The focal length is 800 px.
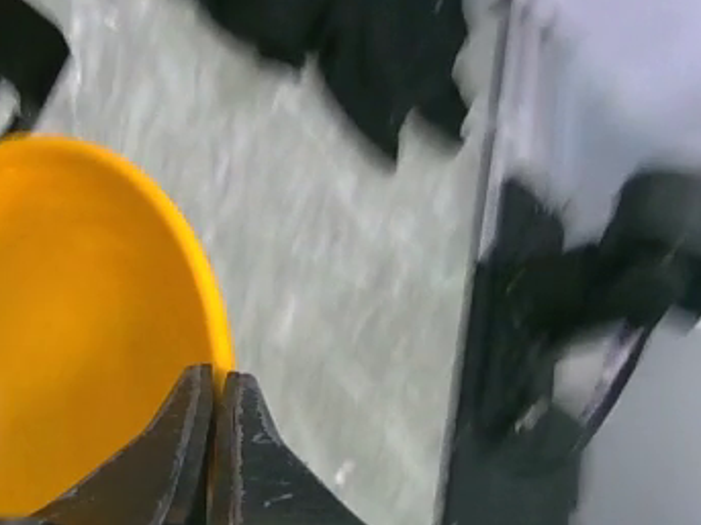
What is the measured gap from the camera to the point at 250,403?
4.73 inches

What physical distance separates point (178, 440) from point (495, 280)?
1.520 feet

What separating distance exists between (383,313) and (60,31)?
252 millimetres

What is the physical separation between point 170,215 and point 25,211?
0.165 feet

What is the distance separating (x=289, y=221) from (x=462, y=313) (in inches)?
5.78

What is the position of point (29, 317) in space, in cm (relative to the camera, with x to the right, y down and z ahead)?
(-8.0, 1.4, 19.2)

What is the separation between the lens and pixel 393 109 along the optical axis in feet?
1.68

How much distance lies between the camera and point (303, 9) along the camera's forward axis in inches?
19.28

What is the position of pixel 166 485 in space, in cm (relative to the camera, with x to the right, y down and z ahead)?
(-2.1, 2.5, 8.7)

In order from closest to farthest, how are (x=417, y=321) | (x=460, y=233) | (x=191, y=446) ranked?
(x=191, y=446), (x=417, y=321), (x=460, y=233)

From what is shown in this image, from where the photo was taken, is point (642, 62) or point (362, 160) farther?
point (642, 62)

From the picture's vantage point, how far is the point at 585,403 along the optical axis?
0.57m

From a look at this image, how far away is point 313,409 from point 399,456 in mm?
66

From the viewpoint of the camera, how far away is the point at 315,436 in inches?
16.30

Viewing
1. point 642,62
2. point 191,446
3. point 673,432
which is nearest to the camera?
point 191,446

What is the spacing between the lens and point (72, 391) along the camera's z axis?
0.614 ft

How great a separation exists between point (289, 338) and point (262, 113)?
0.431 feet

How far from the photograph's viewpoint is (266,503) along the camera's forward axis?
8.3 cm

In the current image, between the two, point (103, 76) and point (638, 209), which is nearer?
point (103, 76)

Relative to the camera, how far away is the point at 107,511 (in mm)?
78

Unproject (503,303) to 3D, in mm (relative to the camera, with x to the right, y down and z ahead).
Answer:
(100, 27, 542)

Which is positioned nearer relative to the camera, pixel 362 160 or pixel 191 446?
pixel 191 446

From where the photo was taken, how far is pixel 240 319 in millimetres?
403
